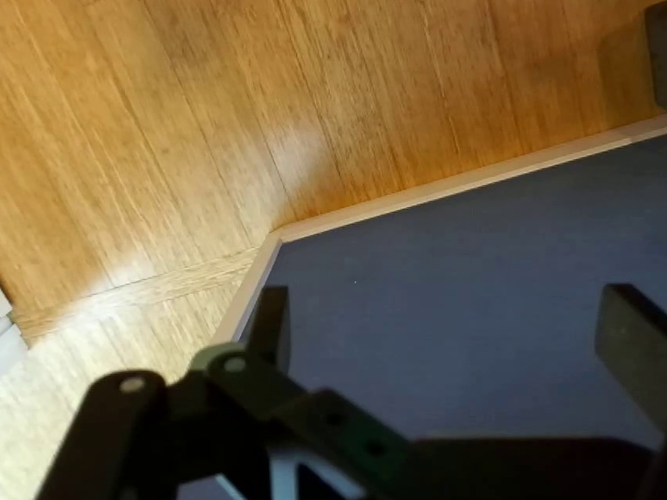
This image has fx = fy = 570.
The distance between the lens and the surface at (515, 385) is 63.9 cm.
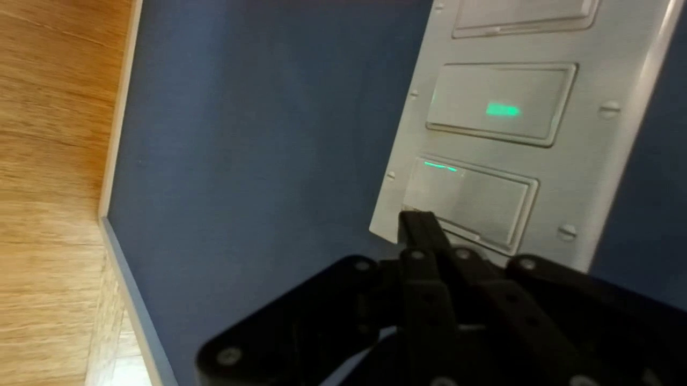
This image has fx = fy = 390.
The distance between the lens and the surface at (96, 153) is 106.3 cm.
